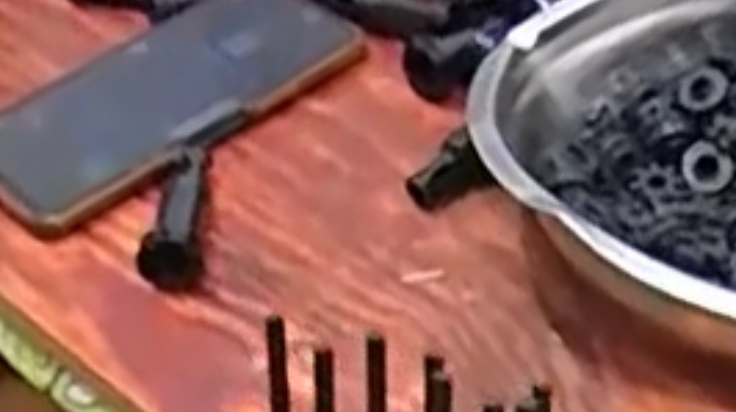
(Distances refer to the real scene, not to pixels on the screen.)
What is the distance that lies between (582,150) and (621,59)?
0.179 feet

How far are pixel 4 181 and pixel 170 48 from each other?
3.84 inches

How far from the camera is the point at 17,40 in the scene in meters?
0.739

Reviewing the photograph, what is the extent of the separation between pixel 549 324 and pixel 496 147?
6.6 centimetres

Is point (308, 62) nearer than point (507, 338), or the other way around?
point (507, 338)

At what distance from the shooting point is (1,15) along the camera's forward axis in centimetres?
74.9

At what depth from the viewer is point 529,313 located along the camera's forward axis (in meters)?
0.570

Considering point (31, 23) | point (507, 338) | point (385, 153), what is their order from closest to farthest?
point (507, 338), point (385, 153), point (31, 23)

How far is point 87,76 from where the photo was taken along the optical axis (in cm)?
68.1

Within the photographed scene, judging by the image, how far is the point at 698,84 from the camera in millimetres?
596

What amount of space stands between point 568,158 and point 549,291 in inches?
2.06

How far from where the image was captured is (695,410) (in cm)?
52.6

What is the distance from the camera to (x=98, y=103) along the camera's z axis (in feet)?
2.197

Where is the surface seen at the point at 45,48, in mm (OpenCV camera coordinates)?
(-147, -72, 738)

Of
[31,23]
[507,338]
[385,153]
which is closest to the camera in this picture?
[507,338]

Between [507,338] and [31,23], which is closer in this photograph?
[507,338]

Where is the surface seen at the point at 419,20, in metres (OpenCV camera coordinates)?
(0.022, -0.079, 0.679)

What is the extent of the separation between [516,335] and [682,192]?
0.087 m

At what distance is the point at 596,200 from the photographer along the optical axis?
0.576m

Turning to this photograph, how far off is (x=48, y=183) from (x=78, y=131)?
2.8 cm

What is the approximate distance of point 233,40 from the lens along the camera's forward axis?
0.694m

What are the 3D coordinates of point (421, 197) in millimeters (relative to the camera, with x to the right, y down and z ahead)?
(21, -3, 614)
